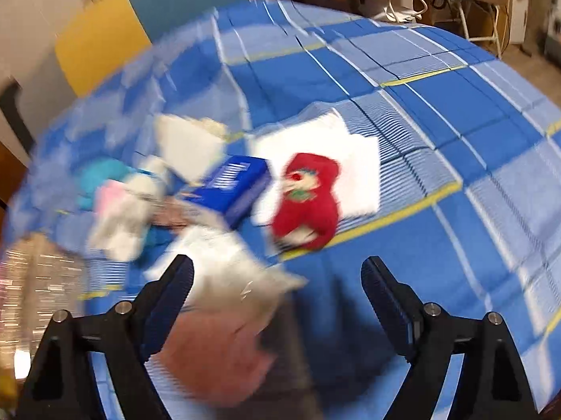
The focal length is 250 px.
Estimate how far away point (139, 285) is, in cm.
20.6
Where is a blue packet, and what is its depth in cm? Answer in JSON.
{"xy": [235, 185], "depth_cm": 19.4}
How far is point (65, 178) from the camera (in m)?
0.449
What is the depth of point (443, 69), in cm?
25.1
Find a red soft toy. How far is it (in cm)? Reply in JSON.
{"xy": [306, 198], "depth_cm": 14.8}
